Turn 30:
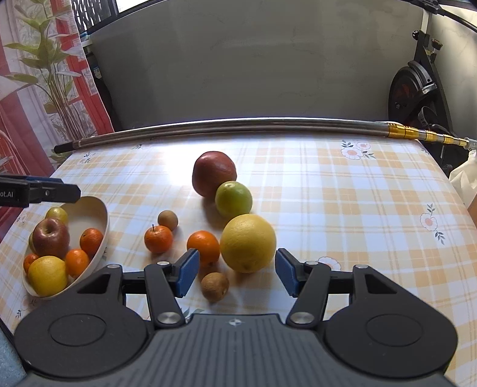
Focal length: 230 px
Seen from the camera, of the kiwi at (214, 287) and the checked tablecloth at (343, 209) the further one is the checked tablecloth.
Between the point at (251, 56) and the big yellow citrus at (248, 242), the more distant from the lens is the point at (251, 56).
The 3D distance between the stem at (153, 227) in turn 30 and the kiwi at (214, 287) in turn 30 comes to 4.3in.
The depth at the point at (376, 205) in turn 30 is 10.4in.
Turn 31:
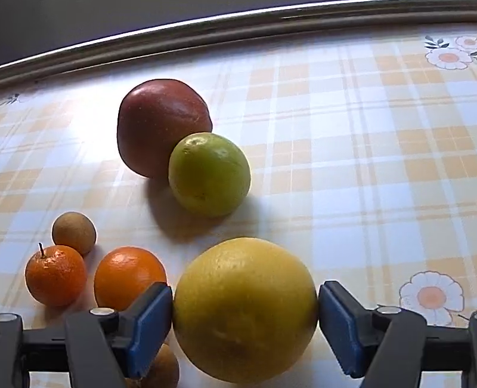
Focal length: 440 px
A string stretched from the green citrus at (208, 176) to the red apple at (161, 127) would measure 1.9in.
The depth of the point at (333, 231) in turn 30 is 9.8in.
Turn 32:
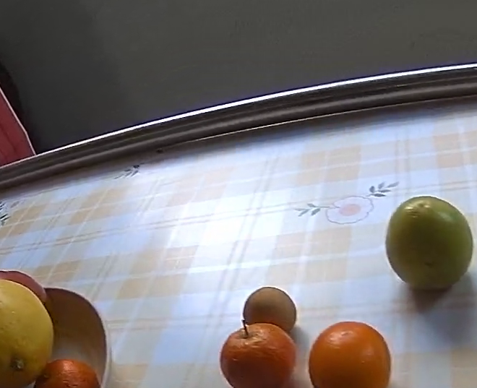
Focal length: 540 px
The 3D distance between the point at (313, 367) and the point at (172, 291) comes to 5.5in.
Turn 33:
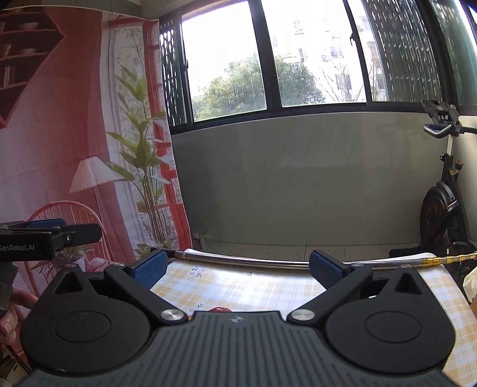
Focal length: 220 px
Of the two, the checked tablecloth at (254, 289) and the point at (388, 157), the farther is the point at (388, 157).
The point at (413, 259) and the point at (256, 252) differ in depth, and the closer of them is the point at (413, 259).
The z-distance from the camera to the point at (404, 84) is 46.2in.
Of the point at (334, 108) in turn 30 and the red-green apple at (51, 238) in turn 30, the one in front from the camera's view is the red-green apple at (51, 238) in turn 30.
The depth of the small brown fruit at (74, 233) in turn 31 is 9.7in.
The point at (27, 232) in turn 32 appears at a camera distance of 19.5in.
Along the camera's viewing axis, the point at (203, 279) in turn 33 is 25.6in out.
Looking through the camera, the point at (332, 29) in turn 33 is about 48.5in away.
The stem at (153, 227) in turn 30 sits 10.0in from the camera.
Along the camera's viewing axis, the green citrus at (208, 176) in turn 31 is 9.2in out.
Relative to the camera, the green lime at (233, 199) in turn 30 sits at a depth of 10.3in.
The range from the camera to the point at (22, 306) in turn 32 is 9.9in.
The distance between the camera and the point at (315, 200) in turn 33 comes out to 60.6in.
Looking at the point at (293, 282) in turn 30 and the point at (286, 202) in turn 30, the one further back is the point at (286, 202) in turn 30.
